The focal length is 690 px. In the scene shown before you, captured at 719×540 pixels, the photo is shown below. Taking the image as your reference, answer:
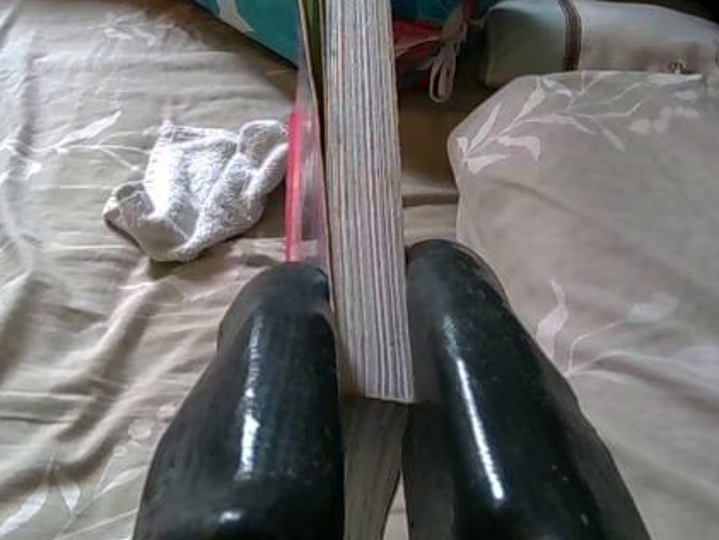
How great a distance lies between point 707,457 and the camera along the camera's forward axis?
1.030 ft

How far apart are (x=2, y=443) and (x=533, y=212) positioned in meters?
0.371

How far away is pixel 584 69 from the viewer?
25.57 inches

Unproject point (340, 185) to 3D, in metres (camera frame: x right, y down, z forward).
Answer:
(-0.003, -0.011, 0.089)

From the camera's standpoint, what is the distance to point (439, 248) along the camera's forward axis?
9.1 cm

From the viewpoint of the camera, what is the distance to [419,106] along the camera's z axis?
25.65 inches

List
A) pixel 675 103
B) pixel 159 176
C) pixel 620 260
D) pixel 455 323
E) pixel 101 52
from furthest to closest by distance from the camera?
pixel 101 52
pixel 159 176
pixel 675 103
pixel 620 260
pixel 455 323

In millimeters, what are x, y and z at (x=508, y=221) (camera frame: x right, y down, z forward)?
(97, -32, 457)

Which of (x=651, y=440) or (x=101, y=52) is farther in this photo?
(x=101, y=52)

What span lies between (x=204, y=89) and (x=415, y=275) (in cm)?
65.0

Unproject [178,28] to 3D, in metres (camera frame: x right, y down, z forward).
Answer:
(-0.207, -0.275, 0.757)

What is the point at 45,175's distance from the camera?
604mm

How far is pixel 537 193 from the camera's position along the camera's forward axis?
450 millimetres

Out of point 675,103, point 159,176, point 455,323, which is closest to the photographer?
point 455,323

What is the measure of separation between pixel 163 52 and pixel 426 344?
0.733 metres

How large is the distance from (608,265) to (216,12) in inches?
20.64

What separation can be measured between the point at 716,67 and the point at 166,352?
0.568 metres

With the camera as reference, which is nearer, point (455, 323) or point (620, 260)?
point (455, 323)

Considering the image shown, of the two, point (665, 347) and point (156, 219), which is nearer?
point (665, 347)

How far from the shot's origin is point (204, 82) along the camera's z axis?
0.692m

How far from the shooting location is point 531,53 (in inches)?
25.87

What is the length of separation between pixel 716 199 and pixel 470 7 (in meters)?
0.298

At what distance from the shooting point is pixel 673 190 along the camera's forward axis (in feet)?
1.415
